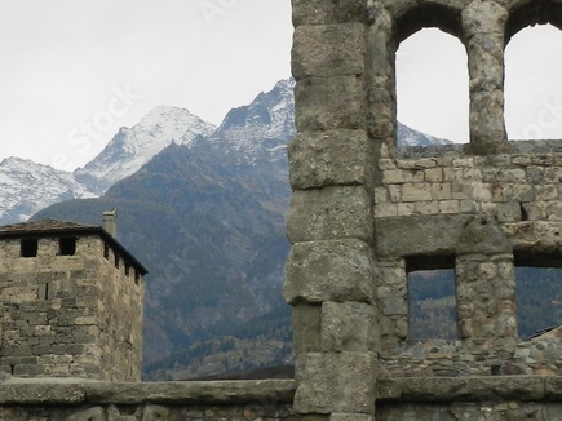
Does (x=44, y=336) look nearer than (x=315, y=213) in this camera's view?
No

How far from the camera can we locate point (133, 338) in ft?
107

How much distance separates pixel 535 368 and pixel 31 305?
19199mm

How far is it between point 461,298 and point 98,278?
1797cm

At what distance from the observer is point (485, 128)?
1255cm

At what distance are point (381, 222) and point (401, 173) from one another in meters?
0.56

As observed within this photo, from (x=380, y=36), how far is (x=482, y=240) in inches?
93.5

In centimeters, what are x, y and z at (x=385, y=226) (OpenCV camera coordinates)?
(102, 16, 1224)

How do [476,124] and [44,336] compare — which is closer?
[476,124]

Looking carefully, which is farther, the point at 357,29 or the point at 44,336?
the point at 44,336

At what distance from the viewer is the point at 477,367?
1173 centimetres

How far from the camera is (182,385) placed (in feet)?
40.2

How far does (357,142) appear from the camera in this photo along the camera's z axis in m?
11.9

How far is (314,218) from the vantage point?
11.6 meters

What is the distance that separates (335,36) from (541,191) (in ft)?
8.21

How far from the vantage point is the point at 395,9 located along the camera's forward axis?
12878 mm

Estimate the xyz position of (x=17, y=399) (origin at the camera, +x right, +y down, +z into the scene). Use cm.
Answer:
(-266, 192, 1239)

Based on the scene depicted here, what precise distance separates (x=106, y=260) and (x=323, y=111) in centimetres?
1851

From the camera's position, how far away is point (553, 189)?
40.1 ft

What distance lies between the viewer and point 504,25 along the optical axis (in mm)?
12790

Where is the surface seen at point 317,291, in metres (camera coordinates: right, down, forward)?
(0.33, 0.74, 11.35)
